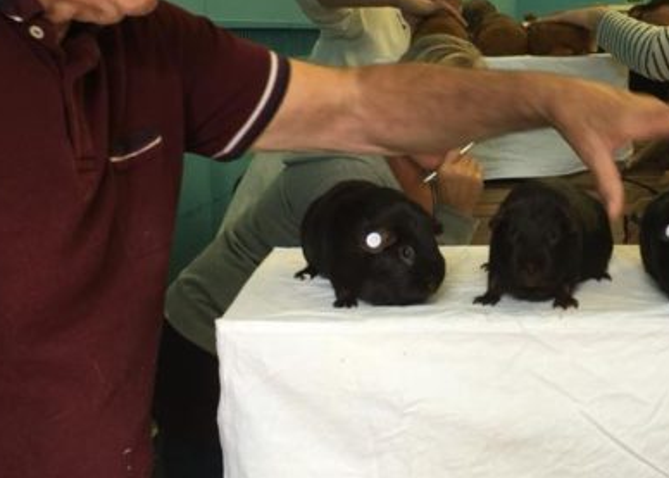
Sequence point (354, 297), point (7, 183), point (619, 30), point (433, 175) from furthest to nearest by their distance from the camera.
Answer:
point (619, 30) > point (433, 175) > point (354, 297) > point (7, 183)

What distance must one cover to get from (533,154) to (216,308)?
1019 millimetres

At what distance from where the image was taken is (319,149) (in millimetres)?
1334

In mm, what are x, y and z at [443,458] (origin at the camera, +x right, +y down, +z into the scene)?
(132, 262, 1093)

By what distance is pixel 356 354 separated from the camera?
107cm

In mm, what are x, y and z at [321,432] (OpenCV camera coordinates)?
(-13, 229, 1101)

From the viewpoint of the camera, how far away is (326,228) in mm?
1188

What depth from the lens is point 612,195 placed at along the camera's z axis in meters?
1.01

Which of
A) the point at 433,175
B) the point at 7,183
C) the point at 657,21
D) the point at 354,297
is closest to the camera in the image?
the point at 7,183

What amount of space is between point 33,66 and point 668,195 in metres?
0.80

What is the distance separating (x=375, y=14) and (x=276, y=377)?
5.25ft

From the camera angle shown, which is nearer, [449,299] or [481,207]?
[449,299]

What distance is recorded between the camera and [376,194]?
1.19 metres

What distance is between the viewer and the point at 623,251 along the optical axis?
1.38 meters

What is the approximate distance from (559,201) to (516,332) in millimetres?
207

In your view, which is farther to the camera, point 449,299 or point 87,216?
point 449,299

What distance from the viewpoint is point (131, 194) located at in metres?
1.06

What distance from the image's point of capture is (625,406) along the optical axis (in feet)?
3.46

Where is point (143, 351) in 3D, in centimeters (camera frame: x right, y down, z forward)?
(-22, 13, 108)

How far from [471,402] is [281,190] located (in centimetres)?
70

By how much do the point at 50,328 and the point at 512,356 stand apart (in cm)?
50

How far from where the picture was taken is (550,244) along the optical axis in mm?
1099

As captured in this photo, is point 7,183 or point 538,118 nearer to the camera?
point 7,183
